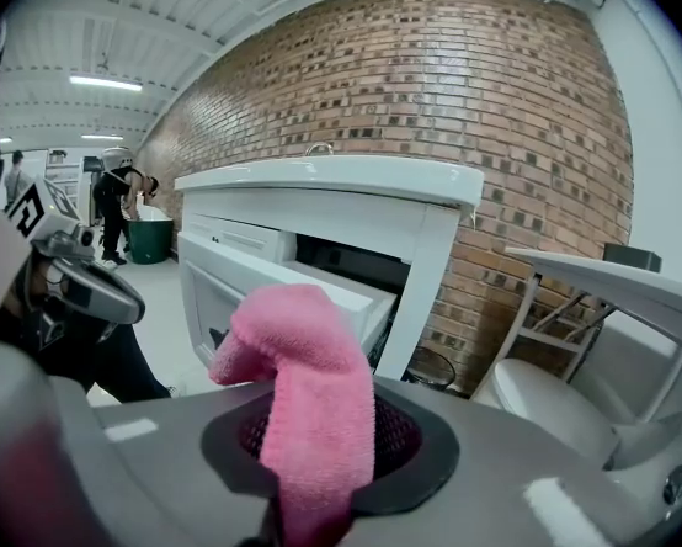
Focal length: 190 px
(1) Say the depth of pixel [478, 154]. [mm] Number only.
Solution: 544
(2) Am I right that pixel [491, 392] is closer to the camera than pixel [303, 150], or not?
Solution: yes
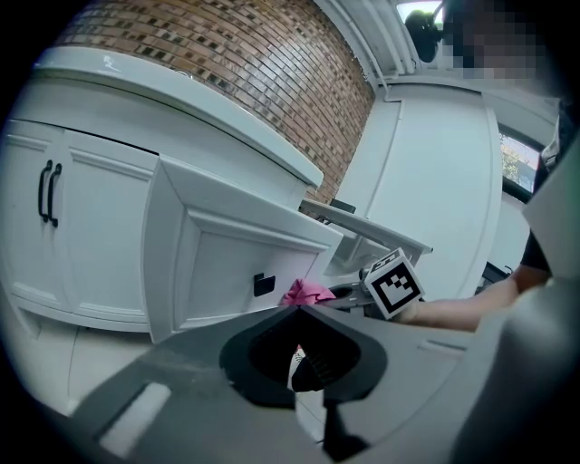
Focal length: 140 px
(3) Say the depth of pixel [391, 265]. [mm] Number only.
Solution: 151
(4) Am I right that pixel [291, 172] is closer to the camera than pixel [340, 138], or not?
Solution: yes
